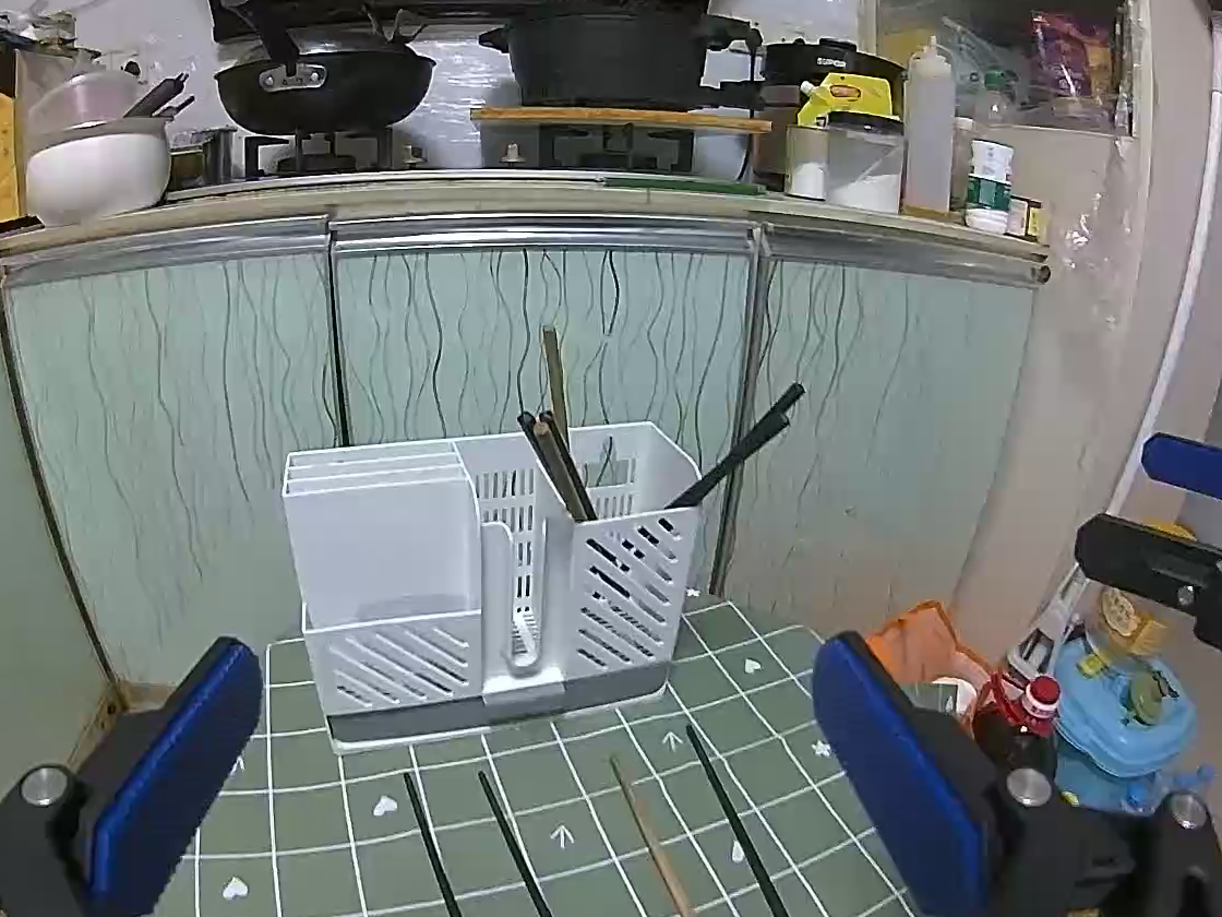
If you had to point to where the pot at (348, 90) is, would you point left or right of centre?
(A) left
(B) right
Answer: A
To retreat from the pot at (348, 90), should a gripper at the image's centre head right or left in the picture?
(A) right
(B) left
Answer: A
